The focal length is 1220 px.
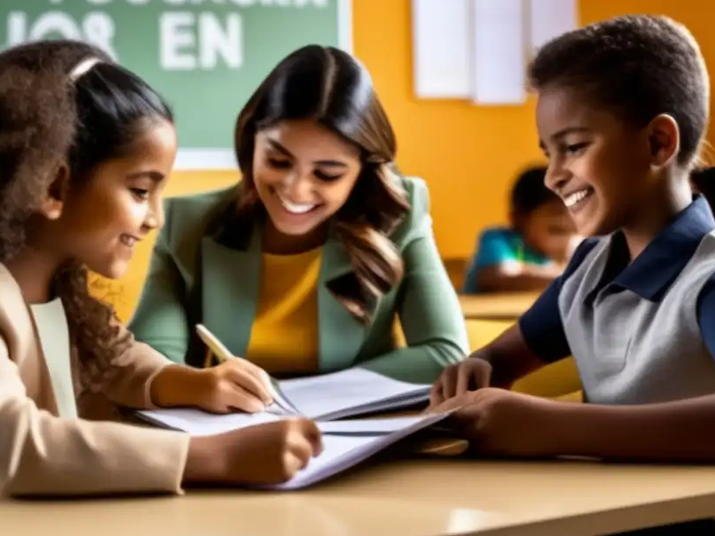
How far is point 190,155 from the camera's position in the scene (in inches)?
106

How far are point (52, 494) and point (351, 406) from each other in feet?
1.25

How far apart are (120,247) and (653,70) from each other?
51cm

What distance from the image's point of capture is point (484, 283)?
8.87 feet

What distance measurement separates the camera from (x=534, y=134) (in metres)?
3.23

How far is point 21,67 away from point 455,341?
69 cm

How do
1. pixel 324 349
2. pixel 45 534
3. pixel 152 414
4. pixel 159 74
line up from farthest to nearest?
pixel 159 74 > pixel 324 349 > pixel 152 414 > pixel 45 534

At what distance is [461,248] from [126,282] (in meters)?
1.08

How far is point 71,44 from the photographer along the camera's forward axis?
3.38 feet

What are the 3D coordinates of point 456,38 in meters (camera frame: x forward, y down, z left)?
(3.25, -0.61, -0.26)

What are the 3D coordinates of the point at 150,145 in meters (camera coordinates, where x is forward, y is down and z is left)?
(1.04, -0.10, 0.18)

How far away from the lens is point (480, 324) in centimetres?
181

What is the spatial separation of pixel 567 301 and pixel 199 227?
0.51 meters

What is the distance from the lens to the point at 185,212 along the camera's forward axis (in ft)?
5.08

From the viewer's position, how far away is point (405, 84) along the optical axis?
315 cm

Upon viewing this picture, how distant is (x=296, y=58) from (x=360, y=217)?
217 millimetres

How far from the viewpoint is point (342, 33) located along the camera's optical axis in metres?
2.93

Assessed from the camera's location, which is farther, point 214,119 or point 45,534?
point 214,119

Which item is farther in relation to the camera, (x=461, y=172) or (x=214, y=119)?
(x=461, y=172)

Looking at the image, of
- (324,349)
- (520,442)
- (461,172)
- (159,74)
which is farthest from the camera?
(461,172)

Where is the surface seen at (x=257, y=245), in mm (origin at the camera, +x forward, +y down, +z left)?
(1519, -28, 125)

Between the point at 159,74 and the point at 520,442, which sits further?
the point at 159,74

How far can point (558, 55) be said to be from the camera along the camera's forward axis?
1161 millimetres
